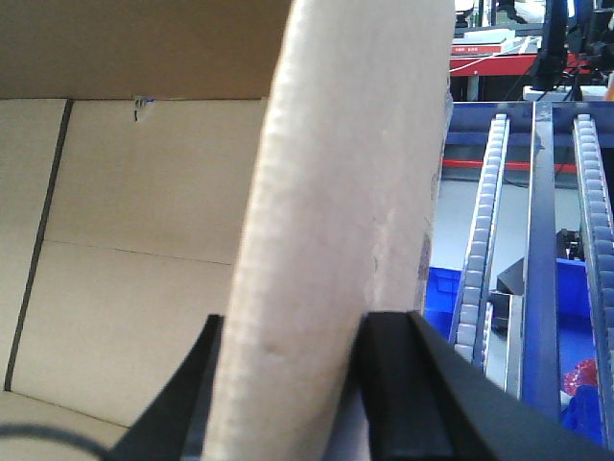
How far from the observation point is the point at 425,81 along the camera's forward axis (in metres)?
0.16

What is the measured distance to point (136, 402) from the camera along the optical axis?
354 mm

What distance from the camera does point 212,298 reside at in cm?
35.6

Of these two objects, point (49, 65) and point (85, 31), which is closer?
point (85, 31)

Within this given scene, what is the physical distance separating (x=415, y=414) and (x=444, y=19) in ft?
0.49

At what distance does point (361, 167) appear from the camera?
0.10m

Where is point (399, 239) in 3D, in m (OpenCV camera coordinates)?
(0.029, 0.008, 0.148)

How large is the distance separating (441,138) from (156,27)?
0.17 m

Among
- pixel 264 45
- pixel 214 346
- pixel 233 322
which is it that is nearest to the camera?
pixel 233 322

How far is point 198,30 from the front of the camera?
0.898 ft

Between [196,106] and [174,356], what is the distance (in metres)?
0.19

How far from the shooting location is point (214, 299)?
14.01 inches

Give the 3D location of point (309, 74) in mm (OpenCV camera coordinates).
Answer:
(0, -23, 79)

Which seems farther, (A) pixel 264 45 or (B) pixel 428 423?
(A) pixel 264 45

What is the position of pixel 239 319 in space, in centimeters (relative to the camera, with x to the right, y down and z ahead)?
(-1.0, 1.5, 6.9)

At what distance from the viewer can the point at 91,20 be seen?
28.3cm

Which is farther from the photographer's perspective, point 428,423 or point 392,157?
point 392,157

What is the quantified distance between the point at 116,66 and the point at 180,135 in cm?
7.0

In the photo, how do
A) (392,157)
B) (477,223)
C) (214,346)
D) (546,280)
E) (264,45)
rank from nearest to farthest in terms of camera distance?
(214,346) → (392,157) → (264,45) → (546,280) → (477,223)

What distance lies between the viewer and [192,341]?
0.35m

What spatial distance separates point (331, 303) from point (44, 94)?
43.7 centimetres

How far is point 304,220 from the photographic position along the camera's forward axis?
7.6 cm

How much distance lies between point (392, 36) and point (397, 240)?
5.9 cm
